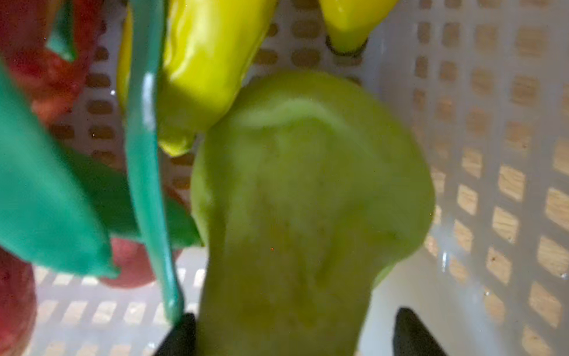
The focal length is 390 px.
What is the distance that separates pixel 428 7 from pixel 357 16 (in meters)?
0.03

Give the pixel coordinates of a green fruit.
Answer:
(300, 197)

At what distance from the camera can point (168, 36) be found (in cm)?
8.2

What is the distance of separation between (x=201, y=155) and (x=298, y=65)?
0.183ft

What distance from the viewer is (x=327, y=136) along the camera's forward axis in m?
0.10

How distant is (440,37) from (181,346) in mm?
101

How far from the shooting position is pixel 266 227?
93 mm

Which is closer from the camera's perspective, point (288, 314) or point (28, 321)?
point (288, 314)

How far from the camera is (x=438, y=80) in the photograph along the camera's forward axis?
11.6 centimetres

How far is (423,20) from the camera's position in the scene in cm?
11.7

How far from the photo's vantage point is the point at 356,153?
0.10m

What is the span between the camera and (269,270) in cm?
9.2

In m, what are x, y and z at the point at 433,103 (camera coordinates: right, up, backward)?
(0.047, 0.022, -0.120)

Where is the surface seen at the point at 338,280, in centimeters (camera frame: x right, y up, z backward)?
(1.2, -2.1, -9.3)

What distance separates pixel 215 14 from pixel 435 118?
7.6 centimetres

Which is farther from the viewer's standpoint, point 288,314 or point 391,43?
point 391,43

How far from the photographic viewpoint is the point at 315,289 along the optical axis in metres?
0.09
